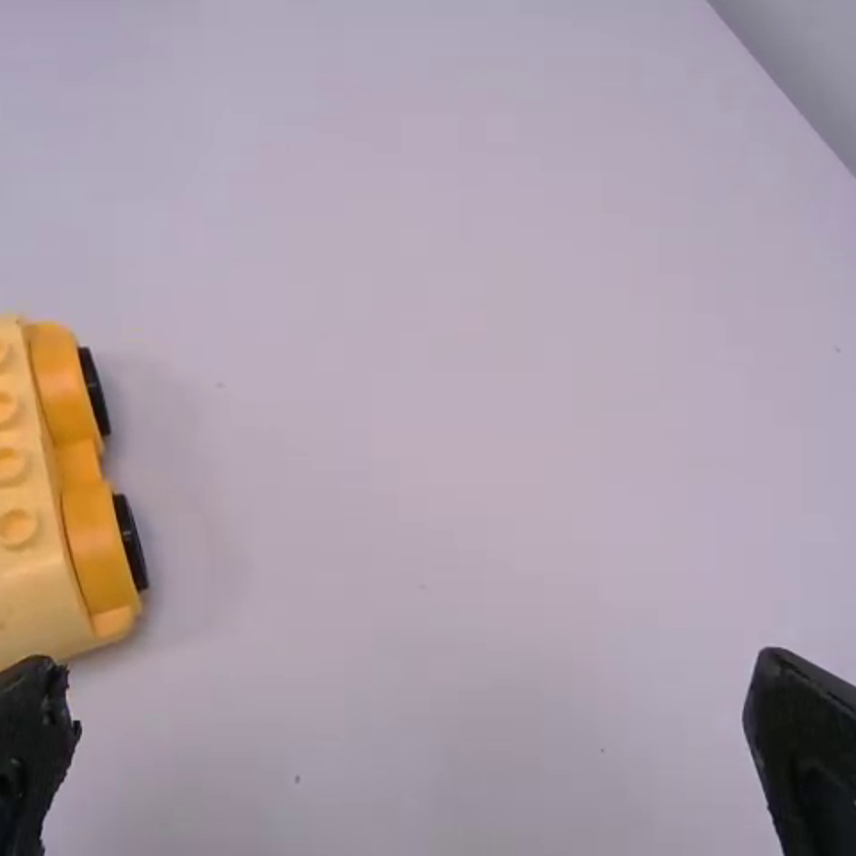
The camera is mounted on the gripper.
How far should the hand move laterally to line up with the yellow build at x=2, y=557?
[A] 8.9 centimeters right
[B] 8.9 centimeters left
B
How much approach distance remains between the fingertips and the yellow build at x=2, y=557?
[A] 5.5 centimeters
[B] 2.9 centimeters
A
